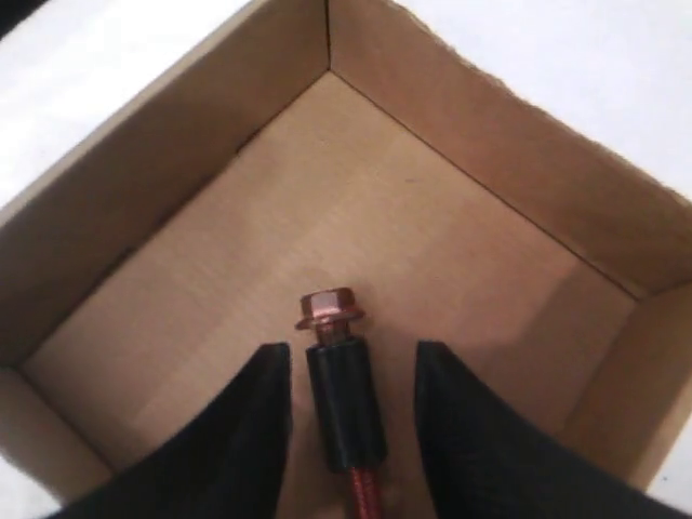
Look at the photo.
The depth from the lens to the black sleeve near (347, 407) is 15 centimeters.
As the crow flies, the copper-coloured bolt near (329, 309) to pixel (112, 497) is 10 centimeters.
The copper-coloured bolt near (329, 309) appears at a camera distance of 16 centimeters.
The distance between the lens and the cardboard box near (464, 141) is 19 centimeters.
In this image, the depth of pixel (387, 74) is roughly 19 centimeters.
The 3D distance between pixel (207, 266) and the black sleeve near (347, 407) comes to 7 centimeters.
